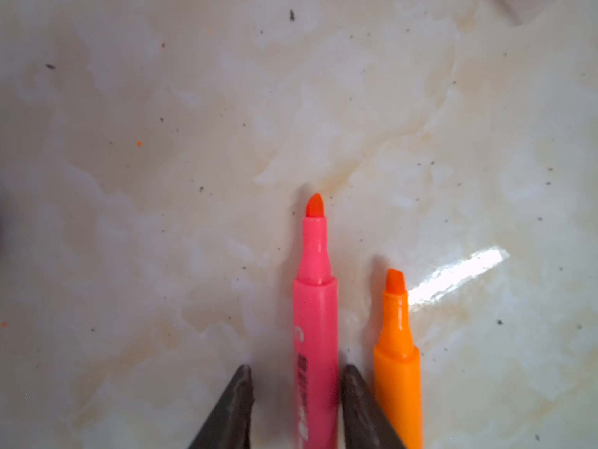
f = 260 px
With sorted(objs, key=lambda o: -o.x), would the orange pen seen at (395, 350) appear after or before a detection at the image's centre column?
before
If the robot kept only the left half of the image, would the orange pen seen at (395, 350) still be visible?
no
